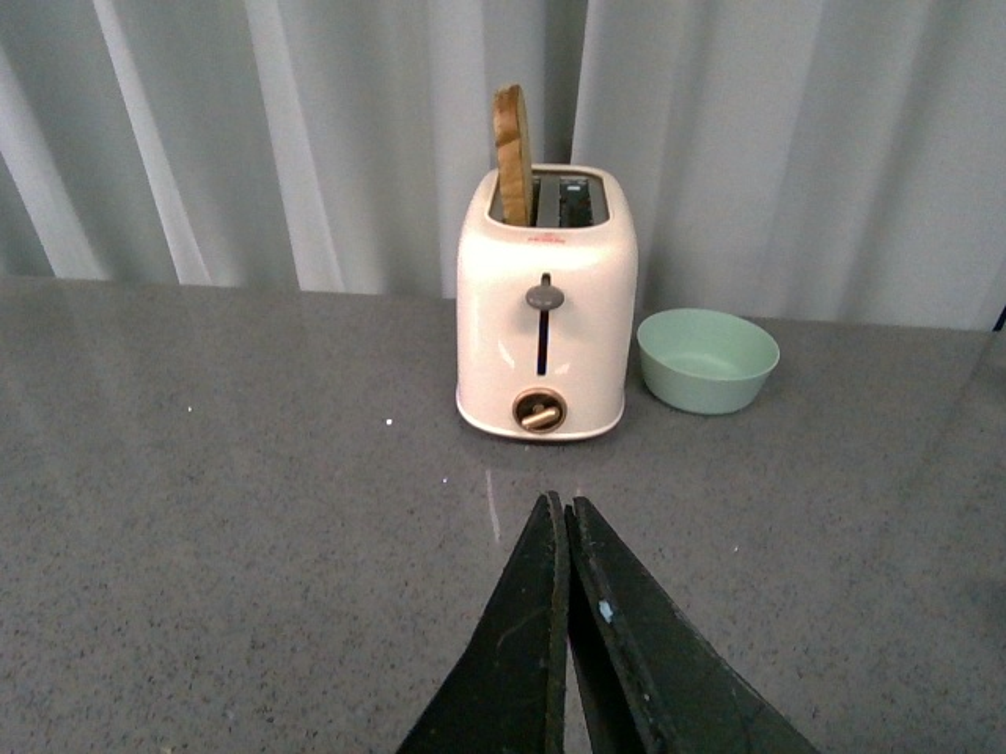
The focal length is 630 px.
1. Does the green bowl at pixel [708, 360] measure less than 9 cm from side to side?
Nope.
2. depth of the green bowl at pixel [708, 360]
0.595 m.
